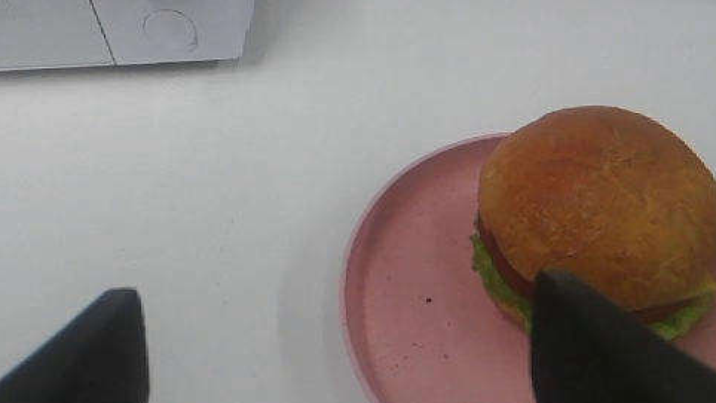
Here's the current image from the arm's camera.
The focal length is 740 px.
What side-to-side motion aligns the claw with the pink plate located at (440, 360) in cm? Roughly is fine. Answer: right 6 centimeters
Robot, how far up or down in your own frame do you need to shift to line up with the pink plate in cm? Roughly is fine. Answer: down 17 centimeters
distance left right from fingers to the burger in cm? Roughly is fine. Answer: right 12 centimeters
How far should the end effector advance along its axis to be level with the pink plate in cm? Roughly is fine. Answer: 21 centimeters
I want to know how far the burger is from the camera. Measure in cm. Roughly is fine. Answer: 32 centimeters
